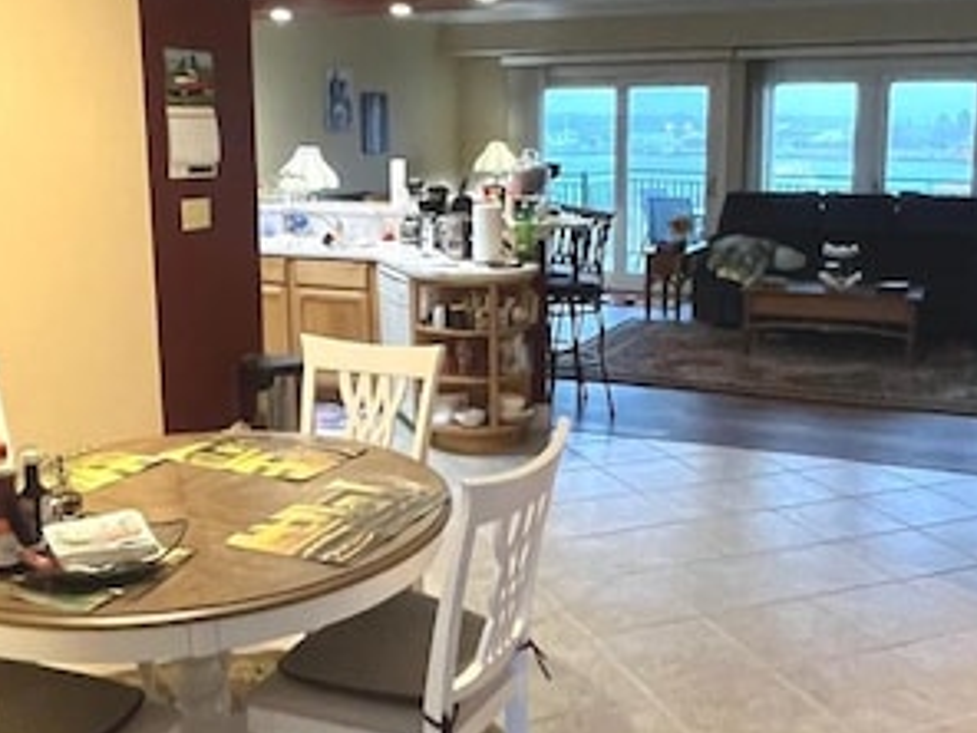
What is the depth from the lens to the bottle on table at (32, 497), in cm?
215.6
